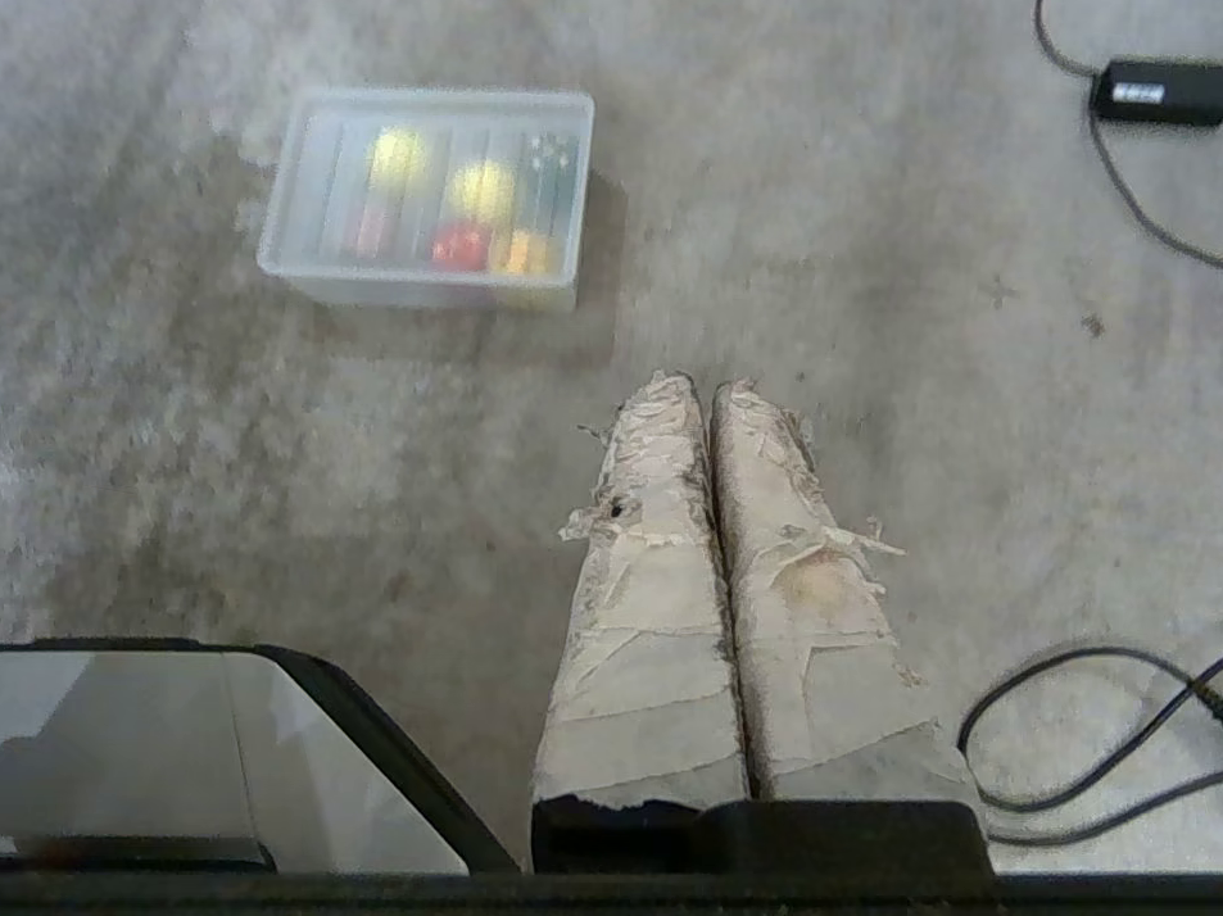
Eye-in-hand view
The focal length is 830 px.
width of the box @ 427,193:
7.6 in
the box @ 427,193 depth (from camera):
28.3 in
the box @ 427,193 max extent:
10.7 in
